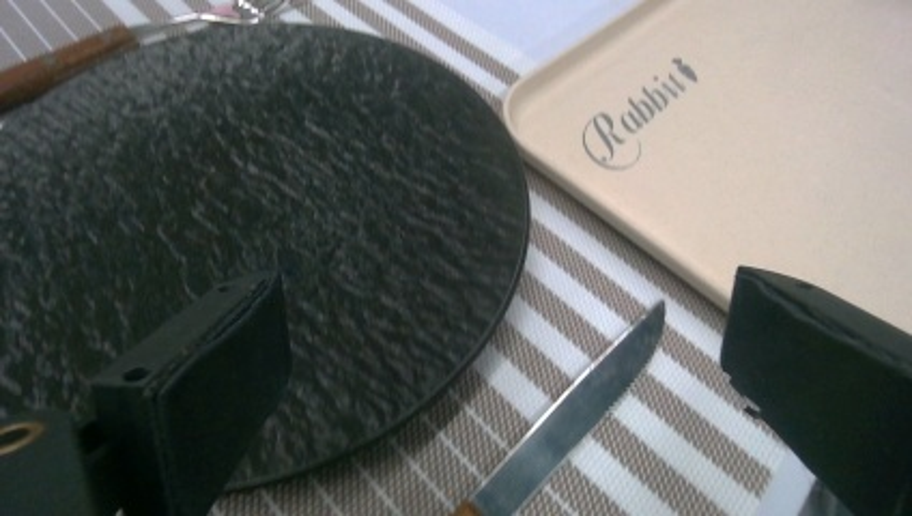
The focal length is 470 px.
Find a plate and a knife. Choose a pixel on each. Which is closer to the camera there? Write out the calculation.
Plate: pixel (282, 147), depth ~ 20.2 cm
Knife: pixel (558, 431), depth ~ 15.5 cm
Compare the depths: 15.5 < 20.2
Closer to the camera: knife
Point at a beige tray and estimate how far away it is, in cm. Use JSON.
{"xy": [717, 121], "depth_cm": 24.1}
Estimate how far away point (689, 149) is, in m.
0.228
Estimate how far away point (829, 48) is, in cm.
28.2
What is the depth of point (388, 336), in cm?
15.6
